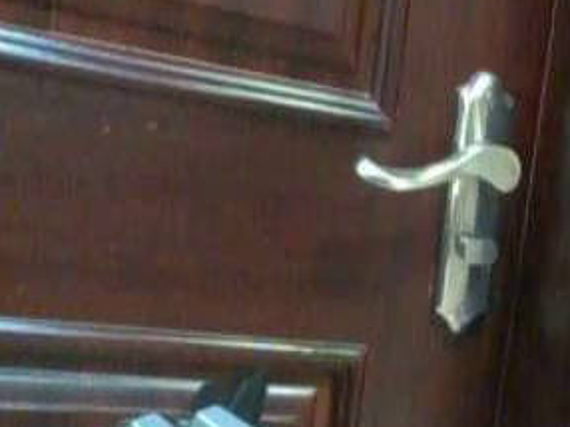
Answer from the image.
Would you say the spot at pixel (465, 28) sits under 0.7 meters away from the camera? (Y/N)
Y
depth of the spot at pixel (299, 198)
0.457 meters
If I'm looking through this camera, how far away is the spot at pixel (407, 266)?
0.476 meters
Please report the distance between the lens and the spot at pixel (242, 274).
0.459 meters
Could you work out the distance between the spot at pixel (447, 104) and the spot at pixel (465, 28)?
0.043 meters
What distance separates the spot at pixel (449, 340) from the camera?
0.491 meters
How far away does the spot at pixel (62, 214) sit from the point where this was shot?
0.436 meters
What is the true 3D distance from the spot at pixel (299, 198) to the spot at pixel (407, 266)?
0.090 meters
